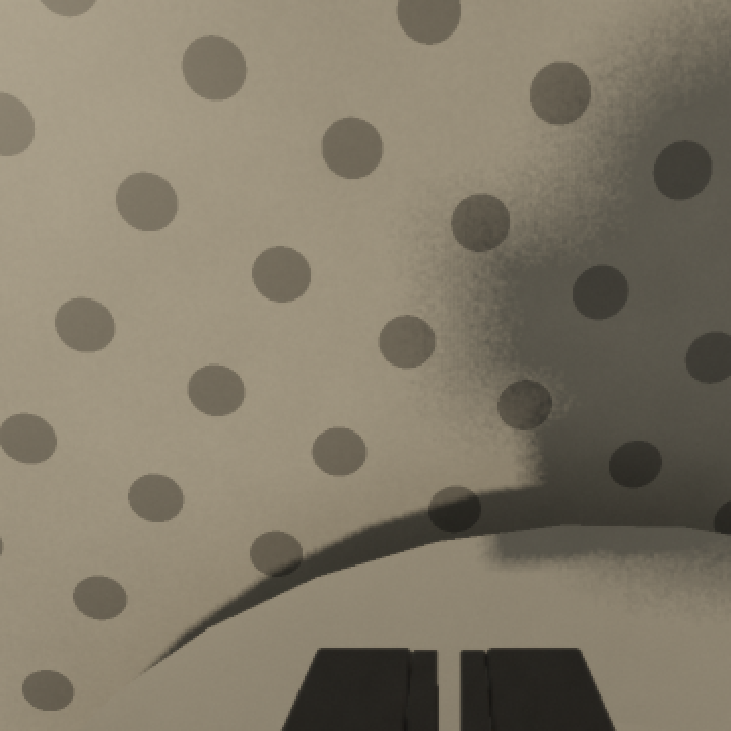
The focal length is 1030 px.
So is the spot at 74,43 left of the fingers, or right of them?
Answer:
Left
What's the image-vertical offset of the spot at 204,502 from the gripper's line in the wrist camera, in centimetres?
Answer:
Up by 0.6 centimetres
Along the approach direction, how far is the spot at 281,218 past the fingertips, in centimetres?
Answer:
Roughly 4.3 centimetres
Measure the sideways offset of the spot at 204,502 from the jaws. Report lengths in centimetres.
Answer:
Left by 3.4 centimetres
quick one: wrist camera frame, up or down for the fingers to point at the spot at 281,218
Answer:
Up
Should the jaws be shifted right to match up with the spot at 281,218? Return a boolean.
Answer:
False
